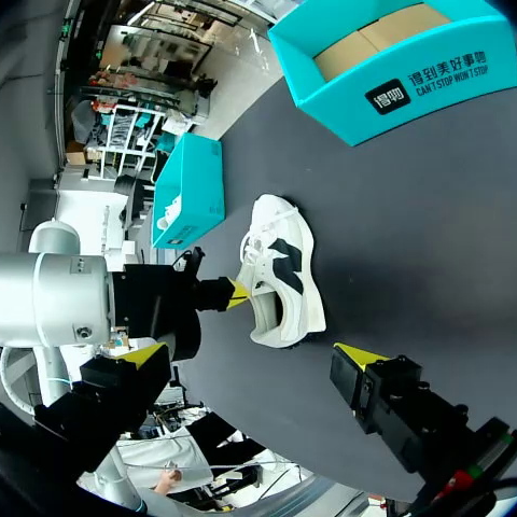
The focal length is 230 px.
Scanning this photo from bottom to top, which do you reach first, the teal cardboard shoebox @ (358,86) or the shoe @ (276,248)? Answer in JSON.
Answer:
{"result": "the shoe"}
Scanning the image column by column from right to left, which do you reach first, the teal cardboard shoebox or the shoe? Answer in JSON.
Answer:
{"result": "the teal cardboard shoebox"}
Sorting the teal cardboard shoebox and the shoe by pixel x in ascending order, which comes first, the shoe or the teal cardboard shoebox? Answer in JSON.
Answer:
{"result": "the shoe"}
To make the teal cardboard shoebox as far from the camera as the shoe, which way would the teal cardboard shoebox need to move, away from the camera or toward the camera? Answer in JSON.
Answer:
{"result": "away from the camera"}
